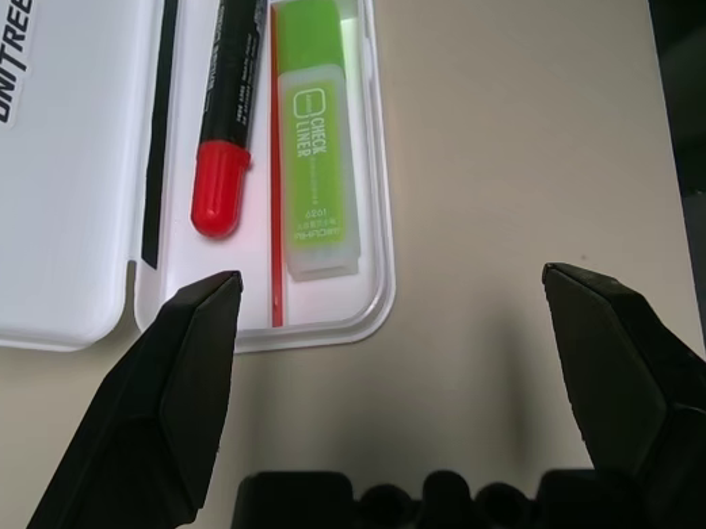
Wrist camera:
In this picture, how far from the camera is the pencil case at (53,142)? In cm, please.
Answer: 18.2 cm.
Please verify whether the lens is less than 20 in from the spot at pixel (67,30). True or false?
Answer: true
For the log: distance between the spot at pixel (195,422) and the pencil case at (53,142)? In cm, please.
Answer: Roughly 13.3 cm.
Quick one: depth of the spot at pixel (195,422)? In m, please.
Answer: The depth is 0.097 m.
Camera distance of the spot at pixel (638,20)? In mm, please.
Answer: Roughly 194 mm.
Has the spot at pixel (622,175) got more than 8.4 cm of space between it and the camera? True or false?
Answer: true
